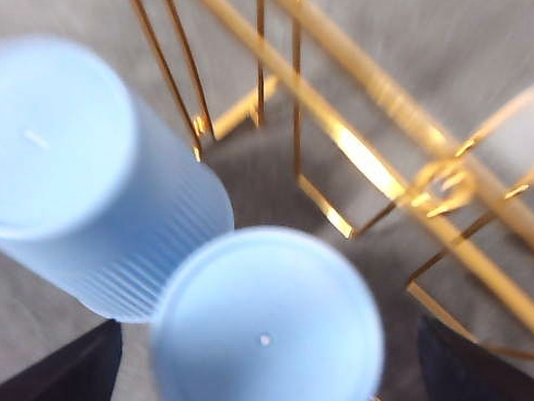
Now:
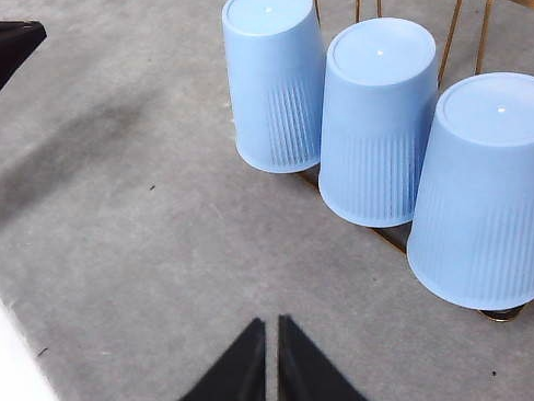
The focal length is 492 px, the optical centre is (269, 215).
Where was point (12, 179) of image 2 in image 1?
out of view
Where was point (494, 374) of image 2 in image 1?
out of view
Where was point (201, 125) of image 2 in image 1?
hidden
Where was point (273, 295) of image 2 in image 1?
out of view
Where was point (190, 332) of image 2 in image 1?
out of view
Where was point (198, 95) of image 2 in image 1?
hidden
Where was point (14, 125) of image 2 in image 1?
out of view
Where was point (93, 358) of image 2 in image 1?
out of view
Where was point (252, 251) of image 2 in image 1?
out of view
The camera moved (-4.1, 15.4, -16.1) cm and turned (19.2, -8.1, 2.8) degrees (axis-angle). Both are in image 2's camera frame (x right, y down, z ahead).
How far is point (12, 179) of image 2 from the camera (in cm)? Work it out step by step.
Same point in image 1: out of view, so can't triangulate
Estimated depth ≈ 47.9 cm
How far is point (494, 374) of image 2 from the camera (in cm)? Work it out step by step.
Same point in image 1: out of view, so can't triangulate
Estimated depth ≈ 29.9 cm
